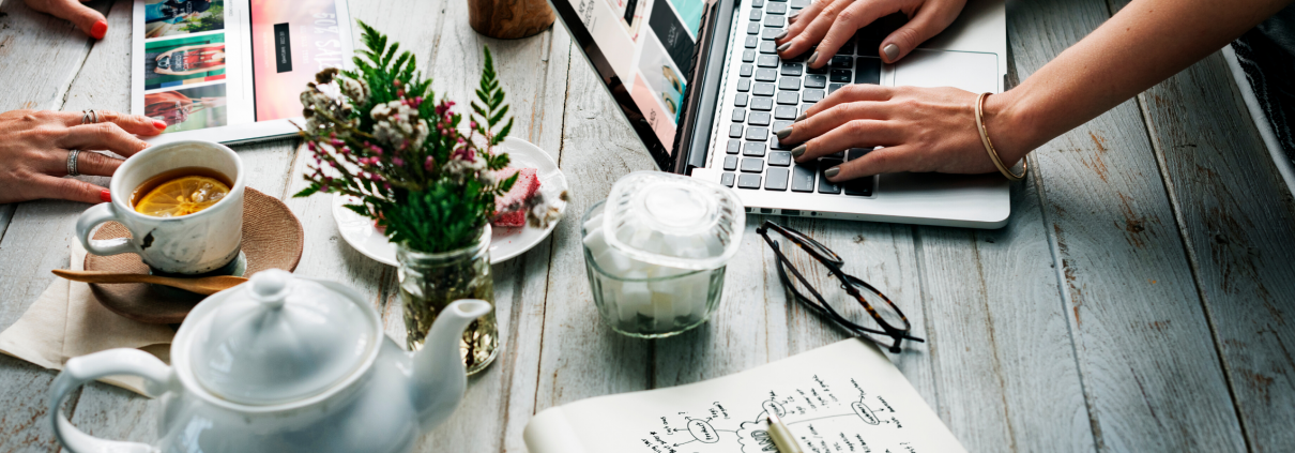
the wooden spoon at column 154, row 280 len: 5.1 inches.
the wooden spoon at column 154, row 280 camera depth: 26.1 inches.
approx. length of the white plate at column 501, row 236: 6.8 inches.
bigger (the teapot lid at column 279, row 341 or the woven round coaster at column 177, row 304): The woven round coaster.
